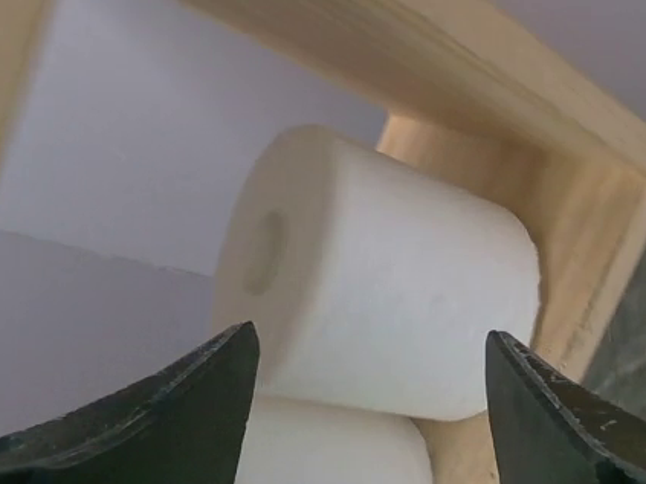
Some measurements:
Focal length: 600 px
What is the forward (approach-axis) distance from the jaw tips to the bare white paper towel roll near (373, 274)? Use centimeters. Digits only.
4.9

